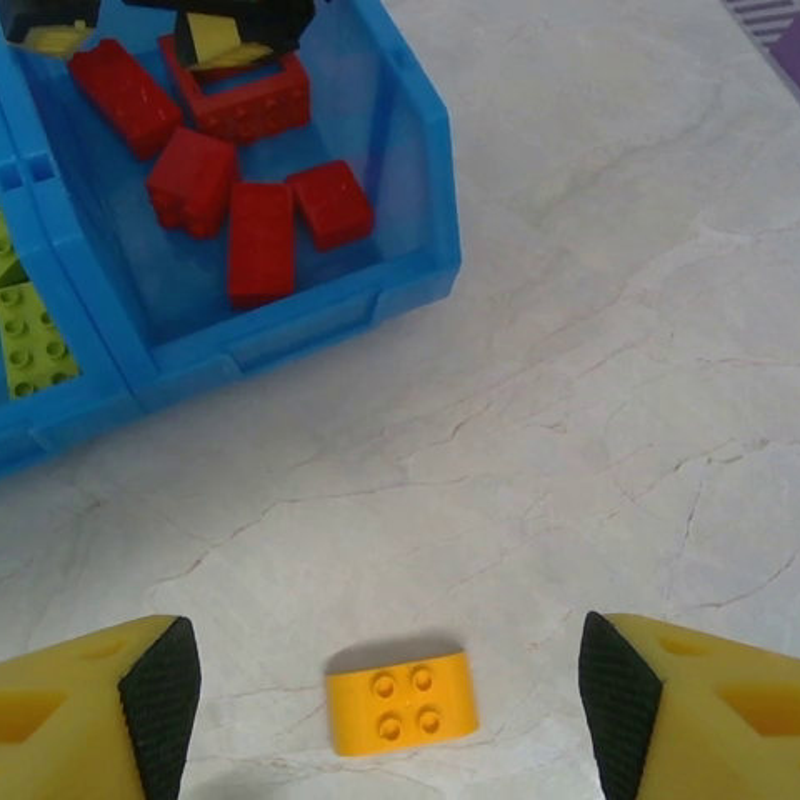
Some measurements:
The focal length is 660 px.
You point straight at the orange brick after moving 0.7 cm right and 15.5 cm down.
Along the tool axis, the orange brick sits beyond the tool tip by 11.8 cm.
